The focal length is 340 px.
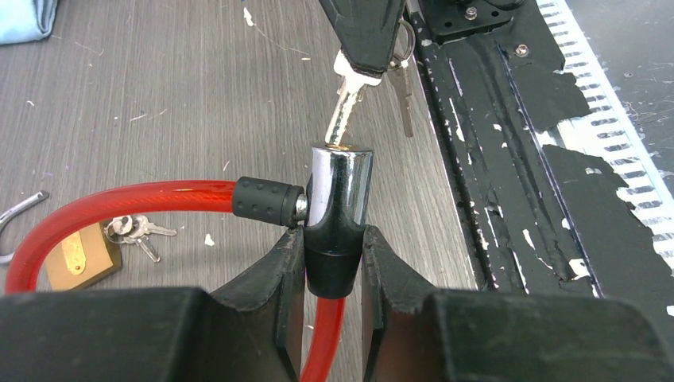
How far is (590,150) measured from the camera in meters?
0.245

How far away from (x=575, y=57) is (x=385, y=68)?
0.244m

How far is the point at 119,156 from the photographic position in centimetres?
31.4

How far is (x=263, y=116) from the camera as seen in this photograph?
30.4 centimetres

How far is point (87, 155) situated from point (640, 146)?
45.8 centimetres

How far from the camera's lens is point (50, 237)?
0.159 metres

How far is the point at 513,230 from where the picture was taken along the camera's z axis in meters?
0.236

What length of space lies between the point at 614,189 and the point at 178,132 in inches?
13.75

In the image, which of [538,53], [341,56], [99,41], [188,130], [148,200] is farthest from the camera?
[99,41]

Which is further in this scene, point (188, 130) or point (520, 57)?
point (188, 130)

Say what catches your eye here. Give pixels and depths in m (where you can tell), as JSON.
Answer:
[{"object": "key", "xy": [347, 107], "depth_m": 0.127}, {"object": "red cable", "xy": [120, 200]}]

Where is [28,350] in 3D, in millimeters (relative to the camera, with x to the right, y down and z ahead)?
(-28, 14, 30)

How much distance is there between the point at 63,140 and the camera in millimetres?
332

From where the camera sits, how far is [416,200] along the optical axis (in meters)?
0.255

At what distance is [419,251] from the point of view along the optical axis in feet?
0.793

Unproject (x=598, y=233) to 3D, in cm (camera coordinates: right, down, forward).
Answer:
(17.3, 2.7, 22.5)

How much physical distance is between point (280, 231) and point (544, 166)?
0.200 metres

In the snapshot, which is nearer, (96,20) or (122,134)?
(122,134)
